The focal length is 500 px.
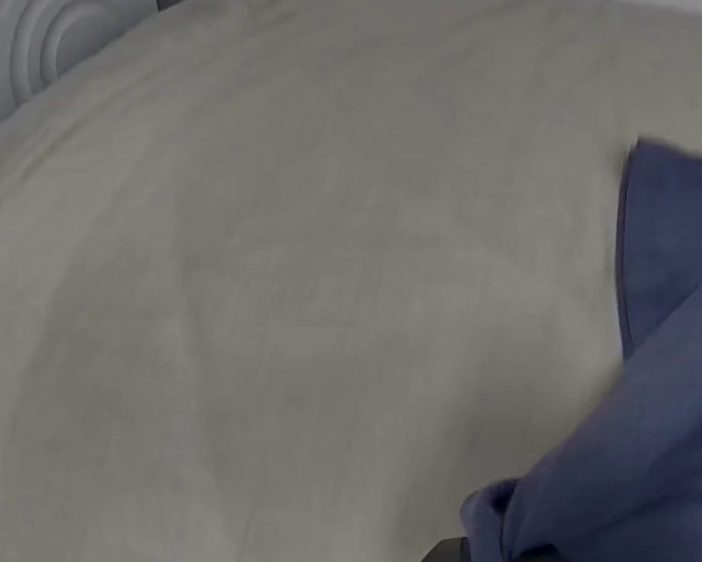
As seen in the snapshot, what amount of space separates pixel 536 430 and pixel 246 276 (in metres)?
0.190

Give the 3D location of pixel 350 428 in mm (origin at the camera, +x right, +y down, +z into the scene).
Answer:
(-2, 65, 217)

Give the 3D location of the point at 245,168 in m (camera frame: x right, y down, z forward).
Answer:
(-0.087, -0.089, 0.394)

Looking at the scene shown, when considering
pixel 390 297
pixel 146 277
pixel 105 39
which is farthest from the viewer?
pixel 105 39

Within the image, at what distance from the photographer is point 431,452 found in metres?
0.200

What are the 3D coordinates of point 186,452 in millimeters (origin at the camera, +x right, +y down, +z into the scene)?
(-83, 78, 225)

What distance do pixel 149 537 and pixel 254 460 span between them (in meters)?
0.062

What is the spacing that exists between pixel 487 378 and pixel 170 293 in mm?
200

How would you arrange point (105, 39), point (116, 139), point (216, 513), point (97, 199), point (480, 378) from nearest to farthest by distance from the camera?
point (216, 513), point (480, 378), point (97, 199), point (116, 139), point (105, 39)

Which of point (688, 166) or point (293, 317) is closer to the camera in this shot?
point (293, 317)

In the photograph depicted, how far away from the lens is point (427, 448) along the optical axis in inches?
7.96

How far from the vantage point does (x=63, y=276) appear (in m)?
0.347

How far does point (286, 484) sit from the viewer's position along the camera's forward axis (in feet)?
0.668

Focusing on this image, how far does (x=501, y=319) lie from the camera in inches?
9.57

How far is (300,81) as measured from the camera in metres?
0.508

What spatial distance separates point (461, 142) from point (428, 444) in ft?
0.817

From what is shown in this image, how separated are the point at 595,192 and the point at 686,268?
0.290 feet

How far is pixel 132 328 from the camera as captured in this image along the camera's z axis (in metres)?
0.291

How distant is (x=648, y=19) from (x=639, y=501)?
0.780 meters

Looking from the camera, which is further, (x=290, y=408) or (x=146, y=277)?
(x=146, y=277)

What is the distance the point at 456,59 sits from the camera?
1.642 feet

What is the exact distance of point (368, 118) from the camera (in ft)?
1.376

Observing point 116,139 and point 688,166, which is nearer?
point 688,166
